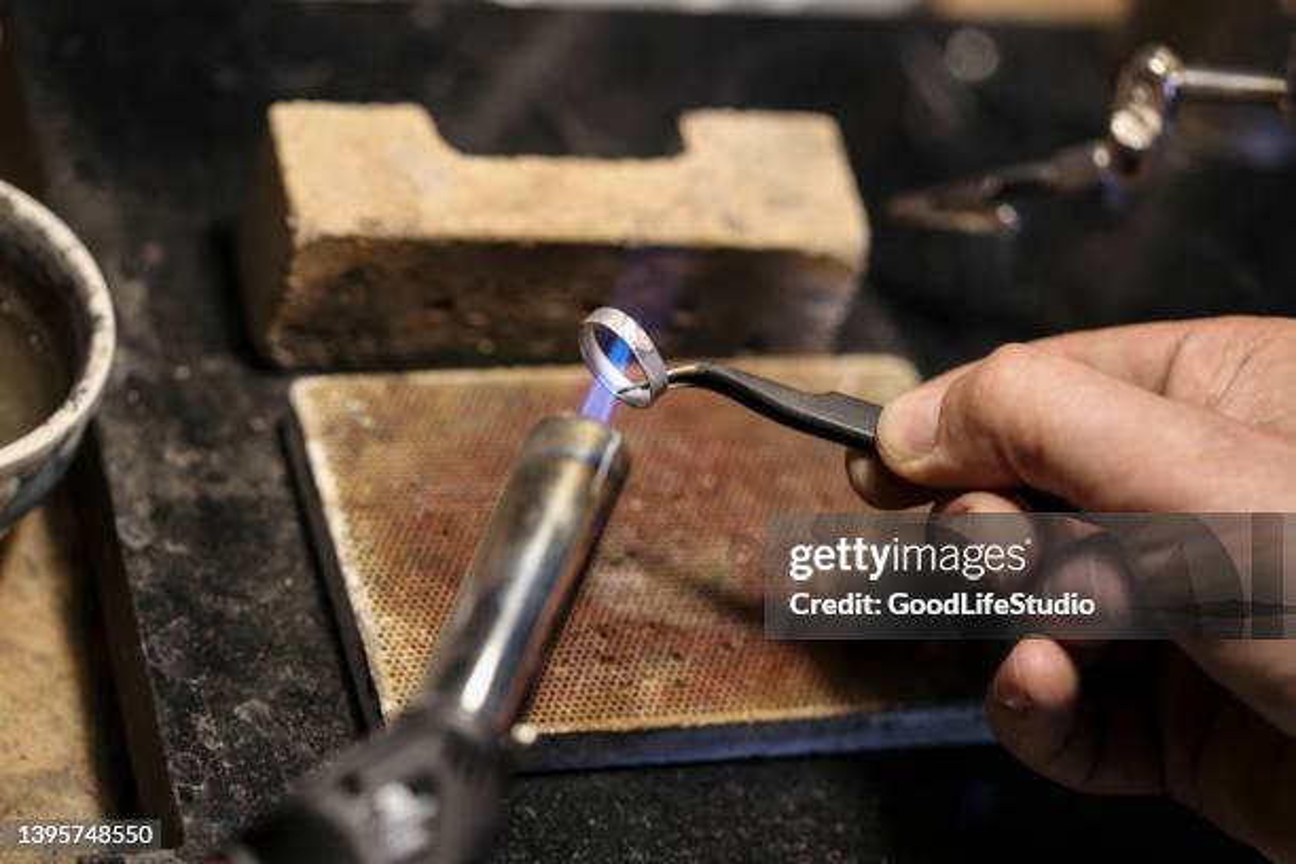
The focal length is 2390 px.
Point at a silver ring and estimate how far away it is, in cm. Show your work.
Location: (615, 369)
Opposite edges: (591, 312), (653, 401)
Size in the image = sqrt((653 - 591)^2 + (401 - 312)^2) = 108 px
True size: about 1.9 cm
Distance from the camera = focal length * true size / size in the image = 2390 * 1.9 / 108 = 42.0 cm
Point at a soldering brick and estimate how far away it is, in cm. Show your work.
Location: (642, 572)
Opposite edges: (299, 464), (979, 680)
Size in the image = sqrt((979 - 299)^2 + (680 - 464)^2) = 713 px
True size: about 14.6 cm
Distance from the camera = focal length * true size / size in the image = 2390 * 14.6 / 713 = 48.9 cm
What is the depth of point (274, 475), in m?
0.507
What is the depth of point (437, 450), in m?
0.503
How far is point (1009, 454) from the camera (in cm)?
42.6
